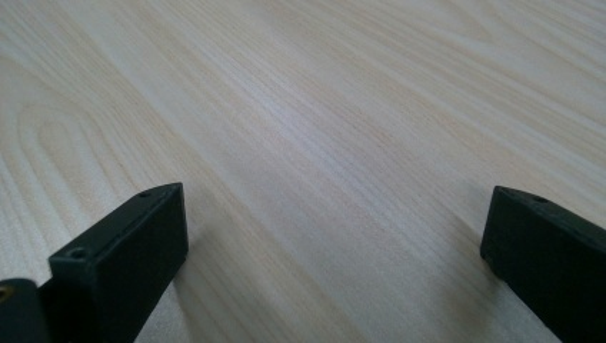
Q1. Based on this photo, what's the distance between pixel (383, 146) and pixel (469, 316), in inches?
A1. 2.4 in

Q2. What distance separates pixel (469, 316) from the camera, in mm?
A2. 91 mm

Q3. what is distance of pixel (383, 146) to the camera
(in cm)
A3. 11.6 cm

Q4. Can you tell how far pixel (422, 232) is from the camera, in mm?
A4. 102 mm

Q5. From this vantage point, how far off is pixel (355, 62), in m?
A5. 0.134 m

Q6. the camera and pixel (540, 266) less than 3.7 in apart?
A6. yes

